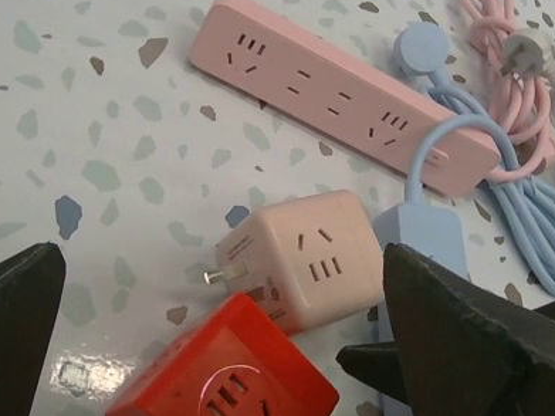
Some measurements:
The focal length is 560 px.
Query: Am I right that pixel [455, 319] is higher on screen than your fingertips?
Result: No.
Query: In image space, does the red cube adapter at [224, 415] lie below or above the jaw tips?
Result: The red cube adapter at [224, 415] appears below the jaw tips in the picture.
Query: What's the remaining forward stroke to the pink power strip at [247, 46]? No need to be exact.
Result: Looks like 7 in.
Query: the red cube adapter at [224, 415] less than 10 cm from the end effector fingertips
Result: Yes
